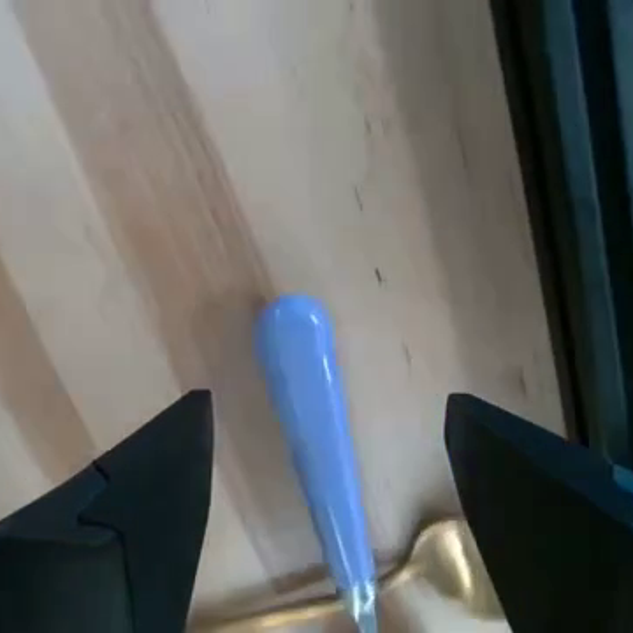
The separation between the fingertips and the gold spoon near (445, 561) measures 97 millimeters.
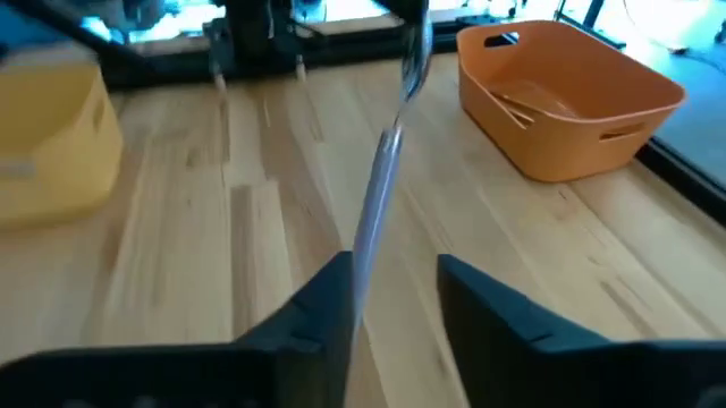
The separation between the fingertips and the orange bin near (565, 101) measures 428 millimeters.
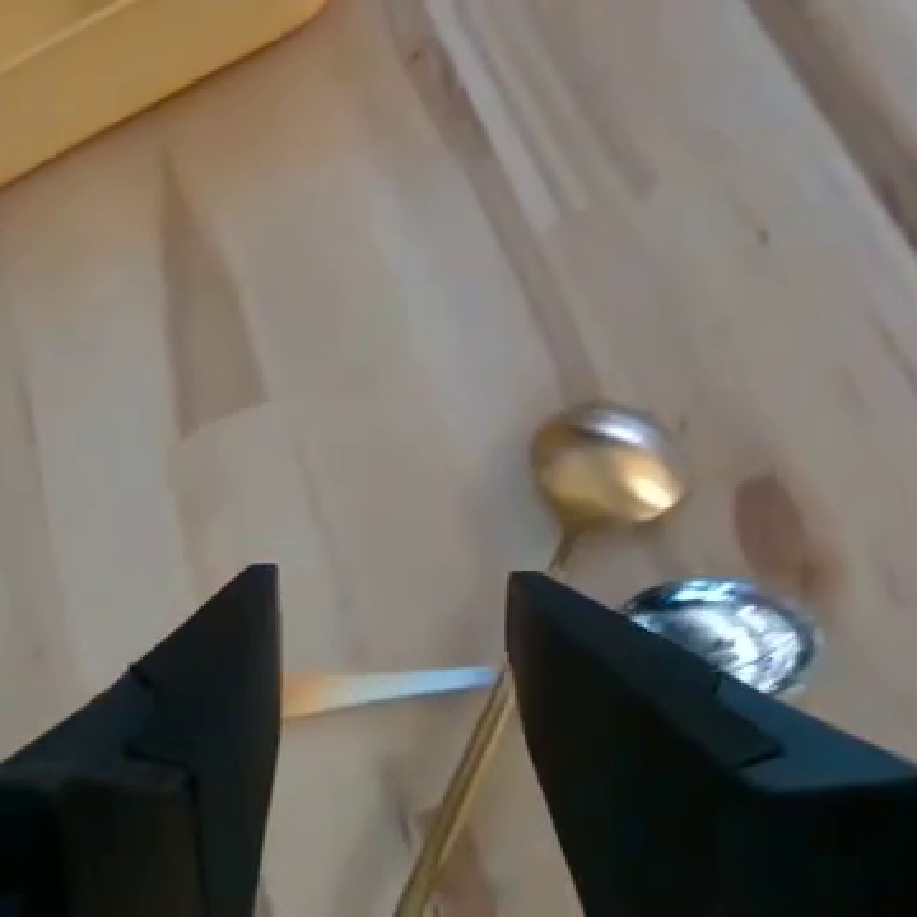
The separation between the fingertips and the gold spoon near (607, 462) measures 127 millimeters.
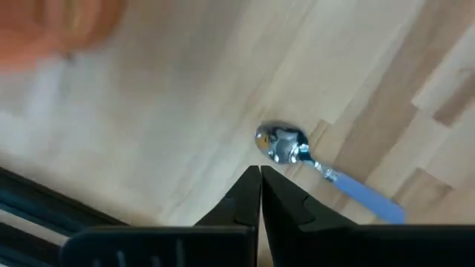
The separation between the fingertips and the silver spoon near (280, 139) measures 90 millimeters.
